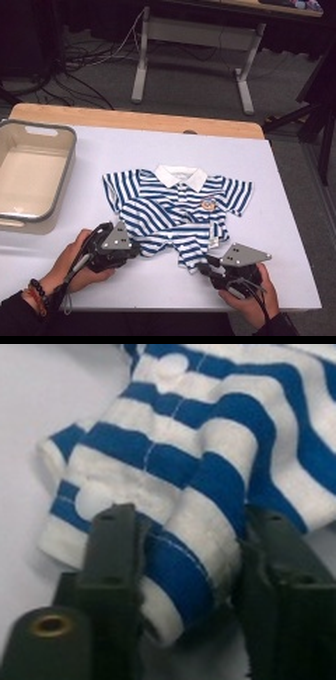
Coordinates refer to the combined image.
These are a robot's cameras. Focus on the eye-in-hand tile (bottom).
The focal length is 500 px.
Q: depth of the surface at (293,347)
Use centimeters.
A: approx. 11.2 centimeters
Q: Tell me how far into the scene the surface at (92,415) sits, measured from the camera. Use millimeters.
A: approx. 138 millimeters
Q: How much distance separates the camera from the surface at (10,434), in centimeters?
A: approx. 13.3 centimeters
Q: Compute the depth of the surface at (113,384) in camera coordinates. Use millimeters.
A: approx. 146 millimeters
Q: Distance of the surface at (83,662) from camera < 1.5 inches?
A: no
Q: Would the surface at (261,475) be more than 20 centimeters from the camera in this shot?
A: no
